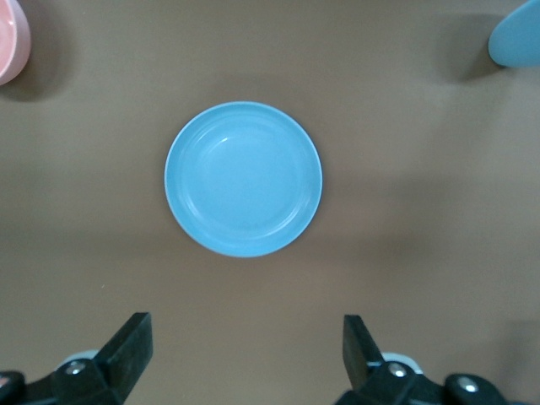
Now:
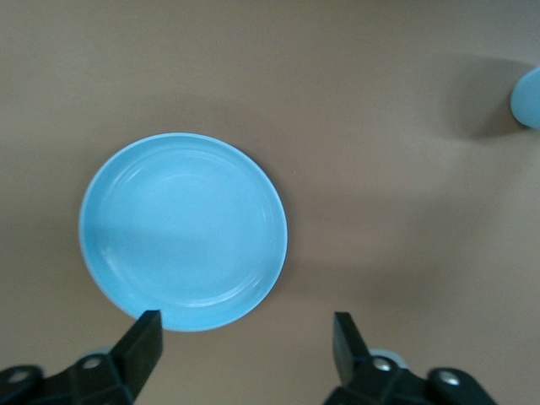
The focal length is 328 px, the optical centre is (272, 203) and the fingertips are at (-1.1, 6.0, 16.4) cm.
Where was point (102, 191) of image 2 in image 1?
[178, 154]
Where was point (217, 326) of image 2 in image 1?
[272, 251]
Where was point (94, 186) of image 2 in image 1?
[172, 150]
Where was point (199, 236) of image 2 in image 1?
[253, 184]
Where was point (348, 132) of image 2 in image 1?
[361, 88]
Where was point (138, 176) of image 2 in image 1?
[203, 140]
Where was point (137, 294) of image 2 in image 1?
[211, 234]
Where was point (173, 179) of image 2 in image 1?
[229, 140]
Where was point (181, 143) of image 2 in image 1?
[233, 110]
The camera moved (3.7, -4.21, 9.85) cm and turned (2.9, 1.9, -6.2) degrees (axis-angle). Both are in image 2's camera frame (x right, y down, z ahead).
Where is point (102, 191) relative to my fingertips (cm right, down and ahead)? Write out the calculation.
Match in image 1: (178, 154)
Lens distortion: small
Without the rotation = (178, 154) rotated by (-2.9, -1.9, 6.2) degrees = (172, 160)
Shift in x = 172 - 102 = 70 px
Pixels from centre = 172 - 272 = -100 px
Depth = (focal length × move right - pixels from centre × move ahead) / shift = (328 × 3.7 - (-100) × 9.85) / 70 = (1213.6 - (-985)) / 70 = 2198.6 / 70 = 31.4 cm
Right of the camera = (x - centre x) × depth / focal length = (102 - 272) × 31.4 / 328 = -16.3 cm
Down from the camera = (y - centre y) × depth / focal length = (191 - 203) × 31.4 / 328 = -1.1 cm
Offset = (right, down, depth) - fingertips = (-16.3, -1.1, 31.4) - (-1.1, 6.0, 16.4) = (-15.2, -7.1, 15.0) cm
Between the fingers? no
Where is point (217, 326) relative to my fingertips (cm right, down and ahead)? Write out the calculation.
Match in image 1: (272, 251)
Lens distortion: small
Without the rotation = (272, 251) rotated by (-2.9, -1.9, 6.2) degrees = (255, 267)
Shift in y = 267 - 326 = -59 px
Pixels from centre = 267 - 203 = 64 px
Depth = (focal length × move down - pixels from centre × move ahead) / shift = (328 × (-4.21) - 64 × 9.85) / (-59) = (-1380.88 - 630.4) / (-59) = -2011.28 / (-59) = 34.1 cm
Right of the camera = (x - centre x) × depth / focal length = (217 - 272) × 34.1 / 328 = -5.7 cm
Down from the camera = (y - centre y) × depth / focal length = (326 - 203) × 34.1 / 328 = 12.8 cm
Offset = (right, down, depth) - fingertips = (-5.7, 12.8, 34.1) - (-1.1, 6.0, 16.4) = (-4.6, 6.8, 17.7) cm
Between the fingers? no
